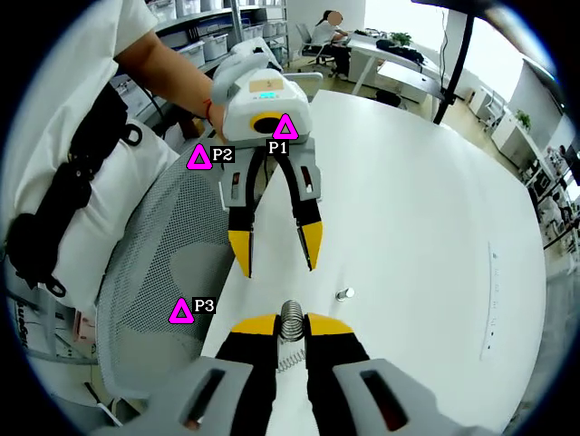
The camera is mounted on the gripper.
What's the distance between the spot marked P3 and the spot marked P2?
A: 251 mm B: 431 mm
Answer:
A
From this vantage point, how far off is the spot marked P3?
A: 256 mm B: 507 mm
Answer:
A
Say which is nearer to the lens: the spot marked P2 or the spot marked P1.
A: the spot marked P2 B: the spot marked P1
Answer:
B
